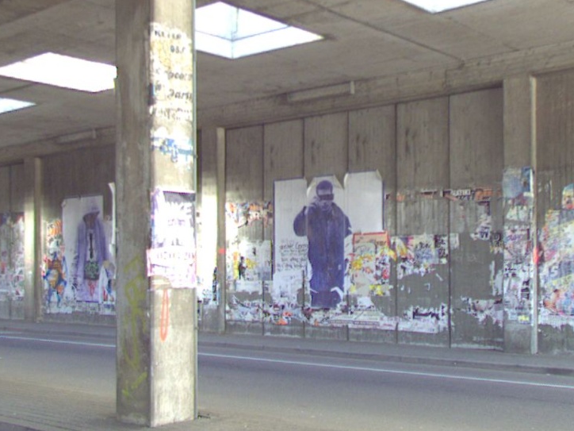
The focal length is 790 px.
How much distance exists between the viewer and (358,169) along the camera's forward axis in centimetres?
1543

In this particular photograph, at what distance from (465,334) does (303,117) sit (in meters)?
5.46

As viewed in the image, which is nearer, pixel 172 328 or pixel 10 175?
pixel 172 328

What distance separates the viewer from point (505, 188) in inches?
523

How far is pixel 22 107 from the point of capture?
56.5ft

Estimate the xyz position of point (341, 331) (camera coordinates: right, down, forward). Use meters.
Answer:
(1.06, 2.23, 15.53)

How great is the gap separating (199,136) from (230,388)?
3750 mm

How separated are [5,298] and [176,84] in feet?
59.3

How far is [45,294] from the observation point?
21666 millimetres

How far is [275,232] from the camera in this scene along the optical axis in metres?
16.6

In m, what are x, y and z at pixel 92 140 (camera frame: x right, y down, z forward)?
(-4.99, -1.85, 20.19)

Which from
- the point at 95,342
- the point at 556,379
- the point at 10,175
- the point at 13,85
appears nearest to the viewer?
the point at 556,379

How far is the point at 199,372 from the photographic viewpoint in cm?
702

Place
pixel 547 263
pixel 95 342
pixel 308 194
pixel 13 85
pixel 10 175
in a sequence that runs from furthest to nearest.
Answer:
pixel 10 175
pixel 95 342
pixel 308 194
pixel 13 85
pixel 547 263

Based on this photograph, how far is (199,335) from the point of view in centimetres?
709

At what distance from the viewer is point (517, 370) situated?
11.8 m

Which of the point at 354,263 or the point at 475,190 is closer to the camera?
the point at 475,190

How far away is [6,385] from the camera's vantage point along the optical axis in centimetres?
923

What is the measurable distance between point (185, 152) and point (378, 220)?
863cm

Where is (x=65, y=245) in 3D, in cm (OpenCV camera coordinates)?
(-602, 80, 2123)

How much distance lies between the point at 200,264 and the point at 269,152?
9.91 meters

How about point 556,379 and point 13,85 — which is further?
point 13,85

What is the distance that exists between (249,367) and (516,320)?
4.51m
